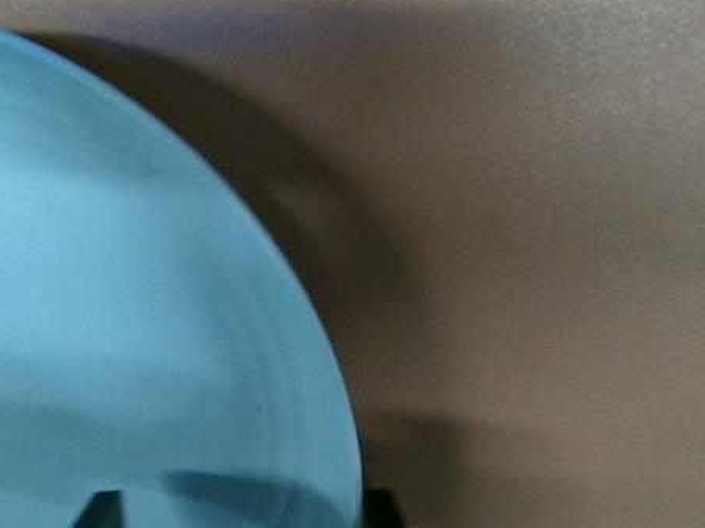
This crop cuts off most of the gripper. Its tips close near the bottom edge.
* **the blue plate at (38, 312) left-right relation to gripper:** left
